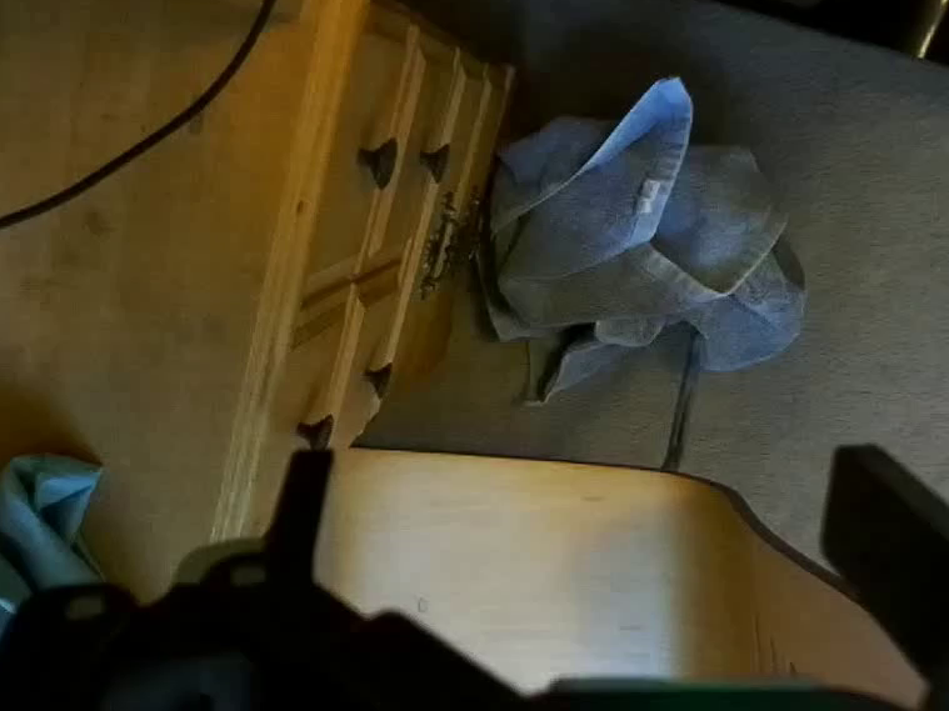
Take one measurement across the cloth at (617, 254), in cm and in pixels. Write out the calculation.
True span ≈ 33.1 cm
Edges: (488, 303), (769, 199)
Span in pixels = sqrt((769 - 488)^2 + (303 - 199)^2) = 300 px
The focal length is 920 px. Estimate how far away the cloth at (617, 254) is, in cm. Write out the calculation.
Distance = focal length * true span / span in pixels = 920 * 33.1 / 300 = 101.5 cm
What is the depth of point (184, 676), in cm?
11.1
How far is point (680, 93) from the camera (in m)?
0.925
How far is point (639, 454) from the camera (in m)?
1.193
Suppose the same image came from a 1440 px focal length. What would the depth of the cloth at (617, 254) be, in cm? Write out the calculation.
Distance = focal length * true span / span in pixels = 1440 * 33.1 / 300 = 158.9 cm
